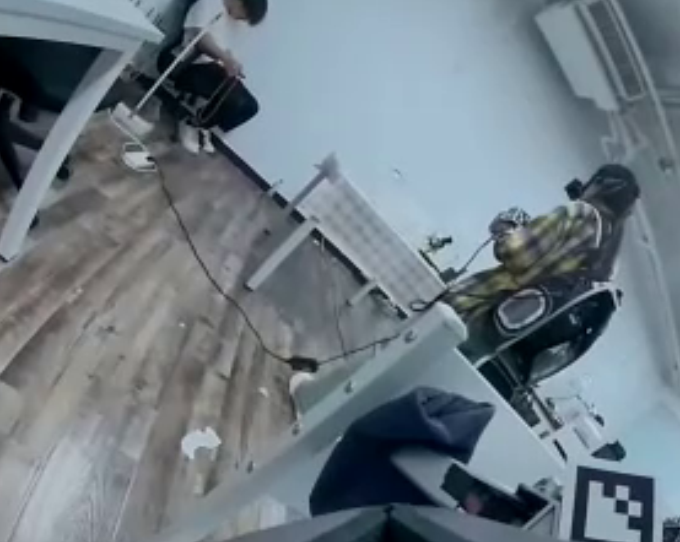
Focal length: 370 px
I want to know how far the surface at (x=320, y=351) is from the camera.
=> 198 cm or so.
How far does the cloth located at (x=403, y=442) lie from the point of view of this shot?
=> That's 23 cm.
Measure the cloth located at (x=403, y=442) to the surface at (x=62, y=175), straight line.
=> approx 167 cm
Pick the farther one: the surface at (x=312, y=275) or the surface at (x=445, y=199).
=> I think the surface at (x=445, y=199).
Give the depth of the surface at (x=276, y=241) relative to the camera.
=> That's 268 cm.
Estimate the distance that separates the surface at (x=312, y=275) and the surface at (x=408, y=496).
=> 255 cm
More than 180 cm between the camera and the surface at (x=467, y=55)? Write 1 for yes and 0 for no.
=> 1
